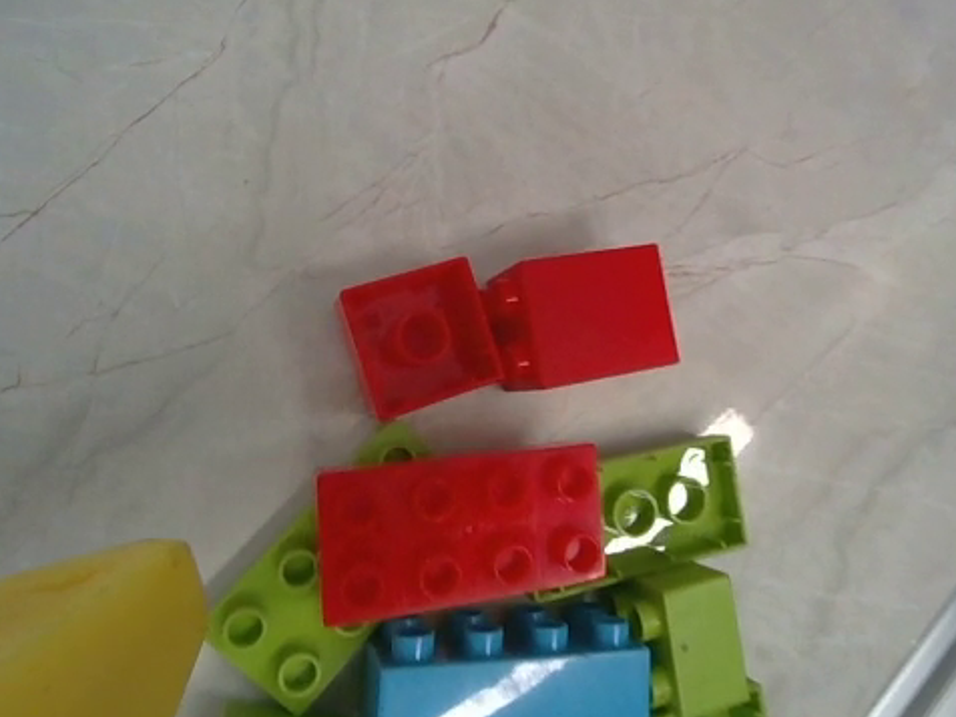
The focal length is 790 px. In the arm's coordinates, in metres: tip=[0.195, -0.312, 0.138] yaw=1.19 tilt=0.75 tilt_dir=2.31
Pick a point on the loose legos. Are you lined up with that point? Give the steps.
Loose legos: pixel (460, 537)
Spot straight below the gripper: (443, 520)
Offset right in the image ≈ 0.004 m
Offset up in the image ≈ -0.004 m
Image right, in the arm's axes = (cos(yaw), sin(yaw)) = (cos(1.19), sin(1.19)) = (0.372, 0.928)
Image up, in the arm's axes = (-sin(yaw), cos(yaw)) = (-0.928, 0.372)
Move = offset right × image right + offset up × image up = 0.004 × (0.372, 0.928) + (-0.004) × (-0.928, 0.372) = (0.005, 0.002) m
New position = tip + move = (0.195, -0.312) + (0.005, 0.002) = (0.200, -0.310) m
Length of the move = √(0.005² + 0.002²) = 0.005 m
Lined up (within 0.02 m)? 0.005 < 0.02, so yes
